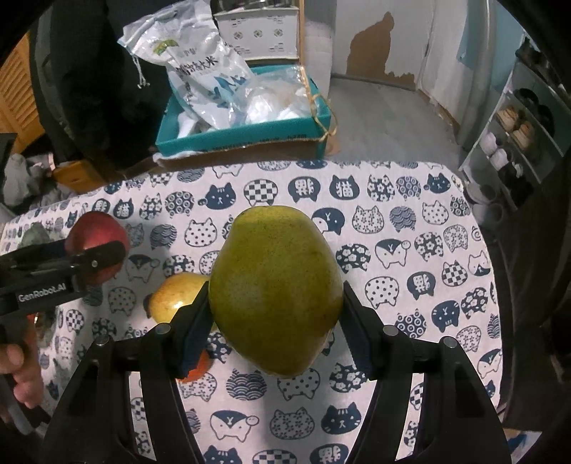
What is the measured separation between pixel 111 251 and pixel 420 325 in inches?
12.09

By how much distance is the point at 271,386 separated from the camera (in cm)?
17.9

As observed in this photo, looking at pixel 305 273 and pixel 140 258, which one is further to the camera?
pixel 140 258

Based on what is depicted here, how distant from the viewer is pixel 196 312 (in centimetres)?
8.5

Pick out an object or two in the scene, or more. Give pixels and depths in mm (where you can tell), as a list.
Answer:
- shoe rack (514, 135)
- table (410, 186): 259 mm
- teal box (228, 137): 382 mm
- green mango (274, 285): 81 mm
- printed white rice bag (200, 67): 353 mm

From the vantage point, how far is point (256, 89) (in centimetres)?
37.4

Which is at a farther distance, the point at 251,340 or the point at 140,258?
the point at 140,258

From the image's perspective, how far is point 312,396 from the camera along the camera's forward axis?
0.17 m

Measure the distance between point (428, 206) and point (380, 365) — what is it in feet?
0.88

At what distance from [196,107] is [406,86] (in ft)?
5.31

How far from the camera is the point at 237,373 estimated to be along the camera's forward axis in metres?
0.19

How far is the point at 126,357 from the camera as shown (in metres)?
0.06

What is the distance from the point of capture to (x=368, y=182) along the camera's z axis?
0.26 meters

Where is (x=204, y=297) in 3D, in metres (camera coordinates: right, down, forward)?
(-0.034, 0.031, 0.097)

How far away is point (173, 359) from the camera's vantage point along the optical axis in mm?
61

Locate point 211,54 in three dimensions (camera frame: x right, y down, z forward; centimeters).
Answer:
(-15.2, -41.3, 37.8)

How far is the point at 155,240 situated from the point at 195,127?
311mm

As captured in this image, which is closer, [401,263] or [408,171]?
[401,263]
